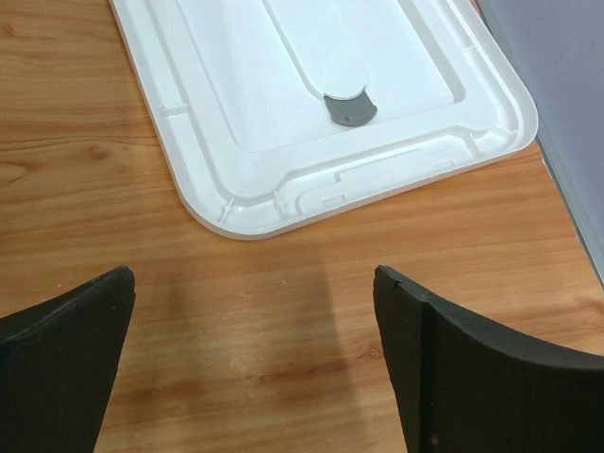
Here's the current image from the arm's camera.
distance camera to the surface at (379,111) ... 239 millimeters
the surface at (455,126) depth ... 245 millimeters
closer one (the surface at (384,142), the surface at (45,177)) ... The surface at (45,177)
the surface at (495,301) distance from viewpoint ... 220 millimeters
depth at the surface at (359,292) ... 199 millimeters
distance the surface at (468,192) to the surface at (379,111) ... 69 millimeters
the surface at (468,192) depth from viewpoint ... 241 millimeters
